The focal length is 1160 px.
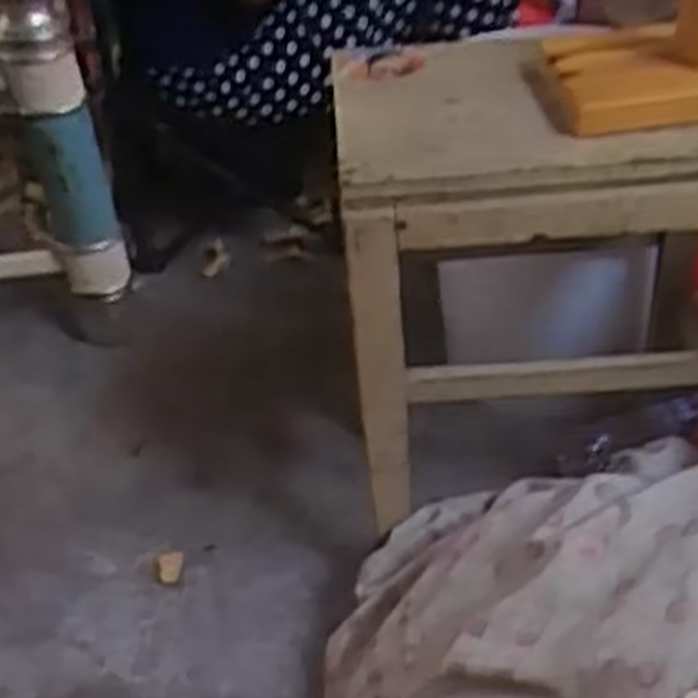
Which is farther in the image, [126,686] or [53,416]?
[53,416]

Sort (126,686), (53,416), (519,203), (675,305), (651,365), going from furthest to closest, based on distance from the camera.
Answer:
(53,416) > (675,305) > (126,686) > (651,365) > (519,203)

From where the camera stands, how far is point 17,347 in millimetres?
1603

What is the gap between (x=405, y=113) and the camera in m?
1.008

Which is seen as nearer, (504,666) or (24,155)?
(504,666)

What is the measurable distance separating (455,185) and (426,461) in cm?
47.6

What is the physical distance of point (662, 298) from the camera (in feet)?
4.173

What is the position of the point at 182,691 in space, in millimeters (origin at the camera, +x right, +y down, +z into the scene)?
(-157, 324, 1084)

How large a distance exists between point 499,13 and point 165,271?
23.33 inches

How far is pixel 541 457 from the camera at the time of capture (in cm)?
126.3

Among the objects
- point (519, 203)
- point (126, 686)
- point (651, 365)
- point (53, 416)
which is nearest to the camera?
point (519, 203)

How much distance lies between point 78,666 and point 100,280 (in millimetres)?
544

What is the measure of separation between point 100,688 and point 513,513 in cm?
43.9

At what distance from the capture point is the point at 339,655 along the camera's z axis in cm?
102.3

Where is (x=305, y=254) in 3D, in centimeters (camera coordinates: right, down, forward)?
(-6.1, -13.5, 173.6)

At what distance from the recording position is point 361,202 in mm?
895

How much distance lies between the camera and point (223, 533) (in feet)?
4.104

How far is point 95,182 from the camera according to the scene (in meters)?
1.450

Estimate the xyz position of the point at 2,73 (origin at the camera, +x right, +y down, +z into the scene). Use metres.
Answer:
(-0.383, -0.303, 1.380)

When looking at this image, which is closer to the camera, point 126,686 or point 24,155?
point 126,686

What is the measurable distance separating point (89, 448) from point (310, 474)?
265 mm

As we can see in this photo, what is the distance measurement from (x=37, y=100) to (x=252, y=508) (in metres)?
0.529

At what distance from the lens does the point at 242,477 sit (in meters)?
1.379
